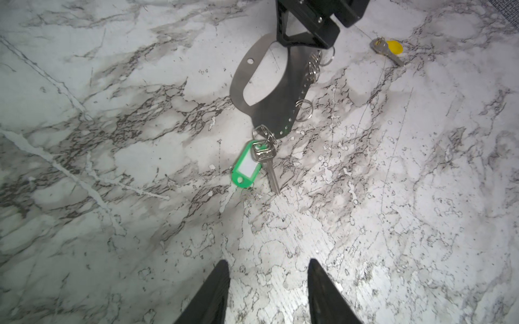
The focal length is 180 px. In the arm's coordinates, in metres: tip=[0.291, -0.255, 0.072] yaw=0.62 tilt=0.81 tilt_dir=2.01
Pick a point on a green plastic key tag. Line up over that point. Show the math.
Green plastic key tag: at (247, 168)
Where the gripper would land: (251, 255)
Offset right in the image ≈ -0.005 m
Offset up in the image ≈ 0.074 m
Image right, in the arm's axes = (cos(yaw), sin(yaw)) = (cos(0.62), sin(0.62)) = (0.814, 0.581)
Image up, in the arm's axes = (-sin(yaw), cos(yaw)) = (-0.581, 0.814)
Move = offset right · image right + offset up · image up = -0.005 · (0.814, 0.581) + 0.074 · (-0.581, 0.814) = (-0.047, 0.057) m
Goal = tip + move = (0.291, -0.255) + (-0.047, 0.057) = (0.244, -0.198) m
Distance to move = √((-0.047)² + 0.057²) = 0.074 m
Lined up already (within 0.02 m)? 0.074 ≥ 0.02, so no
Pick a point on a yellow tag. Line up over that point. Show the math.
Yellow tag: at (395, 46)
Where the gripper would land: (251, 255)
Offset right in the image ≈ 0.206 m
Offset up in the image ≈ 0.259 m
Image right, in the arm's axes = (cos(yaw), sin(yaw)) = (cos(0.62), sin(0.62)) = (0.814, 0.581)
Image up, in the arm's axes = (-sin(yaw), cos(yaw)) = (-0.581, 0.814)
Move = offset right · image right + offset up · image up = 0.206 · (0.814, 0.581) + 0.259 · (-0.581, 0.814) = (0.017, 0.331) m
Goal = tip + move = (0.291, -0.255) + (0.017, 0.331) = (0.308, 0.076) m
Distance to move = √(0.017² + 0.331²) = 0.331 m
Lined up already (within 0.02 m)? 0.331 ≥ 0.02, so no
